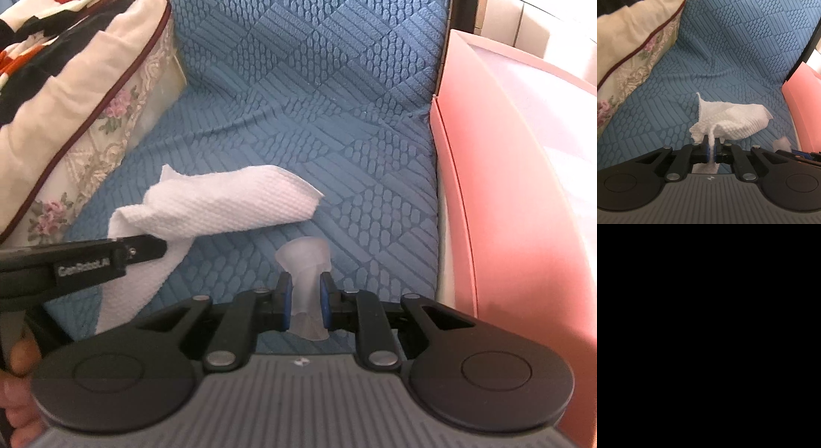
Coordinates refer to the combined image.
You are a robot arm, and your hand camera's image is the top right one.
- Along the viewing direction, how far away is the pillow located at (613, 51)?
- about 11.6 cm
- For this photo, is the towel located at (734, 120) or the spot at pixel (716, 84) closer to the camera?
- the towel located at (734, 120)
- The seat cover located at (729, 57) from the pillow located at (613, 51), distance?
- about 30.1 cm
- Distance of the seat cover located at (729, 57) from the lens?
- about 34.4 cm
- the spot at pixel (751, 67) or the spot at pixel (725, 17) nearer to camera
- the spot at pixel (725, 17)
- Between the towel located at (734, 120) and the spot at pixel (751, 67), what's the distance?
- about 26.1 cm
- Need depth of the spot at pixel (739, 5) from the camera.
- about 23.5 cm
